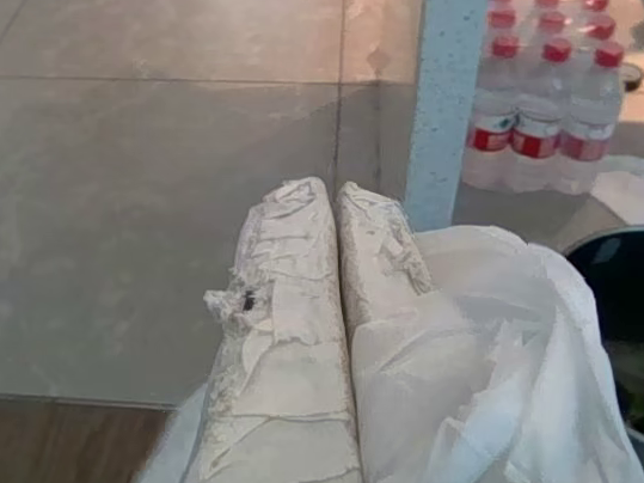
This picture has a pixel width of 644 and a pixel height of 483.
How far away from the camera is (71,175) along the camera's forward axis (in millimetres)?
1117

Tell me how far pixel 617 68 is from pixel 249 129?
0.521m

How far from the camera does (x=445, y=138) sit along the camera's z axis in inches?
23.45

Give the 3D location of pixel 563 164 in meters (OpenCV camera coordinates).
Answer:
(0.325, -0.105, 1.081)

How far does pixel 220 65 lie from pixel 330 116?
237 millimetres

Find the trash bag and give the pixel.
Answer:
[500,392]

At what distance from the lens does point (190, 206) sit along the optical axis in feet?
3.527

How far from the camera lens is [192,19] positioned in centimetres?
142.2

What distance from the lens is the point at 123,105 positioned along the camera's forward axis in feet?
4.055

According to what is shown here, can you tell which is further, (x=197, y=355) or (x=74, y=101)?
(x=74, y=101)

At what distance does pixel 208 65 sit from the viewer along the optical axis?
1320 millimetres

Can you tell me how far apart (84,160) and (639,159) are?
818 millimetres

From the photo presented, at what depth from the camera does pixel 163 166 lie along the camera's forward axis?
113.2cm

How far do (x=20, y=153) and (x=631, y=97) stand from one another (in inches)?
37.96

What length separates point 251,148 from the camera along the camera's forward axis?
45.89 inches

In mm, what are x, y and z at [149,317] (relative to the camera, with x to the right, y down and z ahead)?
(-213, 93, 937)

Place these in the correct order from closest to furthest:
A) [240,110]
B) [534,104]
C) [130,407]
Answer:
[130,407] < [534,104] < [240,110]

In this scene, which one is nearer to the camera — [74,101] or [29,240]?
[29,240]
